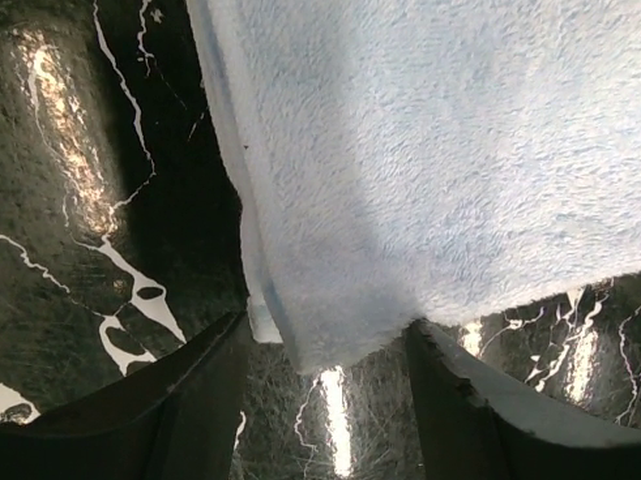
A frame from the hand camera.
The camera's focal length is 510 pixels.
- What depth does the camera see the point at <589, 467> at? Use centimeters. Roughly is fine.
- 4 cm or so.
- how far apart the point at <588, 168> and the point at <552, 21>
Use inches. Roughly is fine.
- I'd say 2 in.
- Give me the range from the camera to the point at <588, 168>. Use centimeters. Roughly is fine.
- 15 cm, roughly.
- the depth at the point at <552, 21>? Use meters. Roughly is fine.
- Looks like 0.13 m.
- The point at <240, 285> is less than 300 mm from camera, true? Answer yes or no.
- Yes
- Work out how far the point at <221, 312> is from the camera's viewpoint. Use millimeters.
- Estimated at 164 mm.
